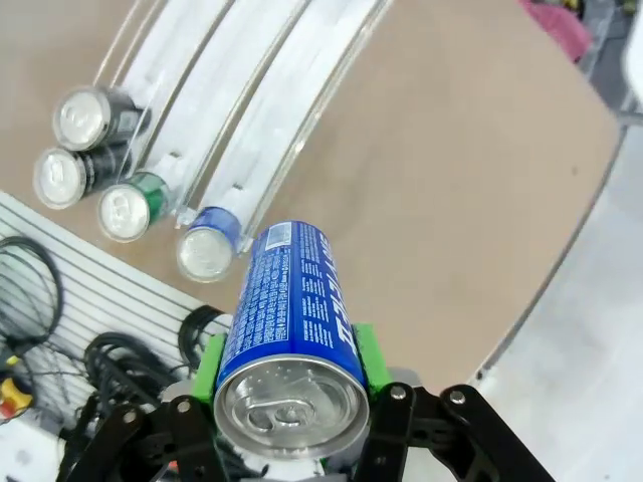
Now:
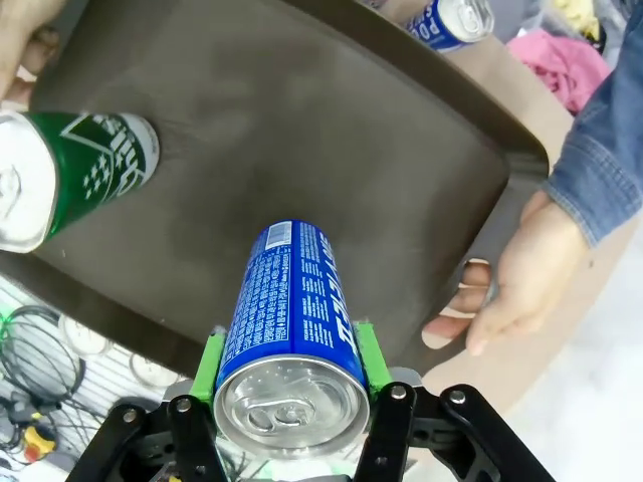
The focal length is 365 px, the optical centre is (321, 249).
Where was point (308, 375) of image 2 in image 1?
moved
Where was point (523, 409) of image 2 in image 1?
[518, 376]
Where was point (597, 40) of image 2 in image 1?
[575, 8]
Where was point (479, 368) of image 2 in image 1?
[472, 274]
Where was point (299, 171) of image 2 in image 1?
out of view
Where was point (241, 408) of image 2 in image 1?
moved
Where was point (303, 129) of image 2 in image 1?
out of view
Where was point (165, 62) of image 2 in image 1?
out of view
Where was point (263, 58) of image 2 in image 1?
out of view
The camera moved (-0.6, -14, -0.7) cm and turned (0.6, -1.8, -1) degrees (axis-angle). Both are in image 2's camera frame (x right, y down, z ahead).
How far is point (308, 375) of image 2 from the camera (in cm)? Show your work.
Same point in image 1: it moved, so can't triangulate
Depth ≈ 10.3 cm
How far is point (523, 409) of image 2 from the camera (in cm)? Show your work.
Same point in image 1: (518, 376)
Lens distortion: too large to triangulate
Depth ≈ 151.9 cm
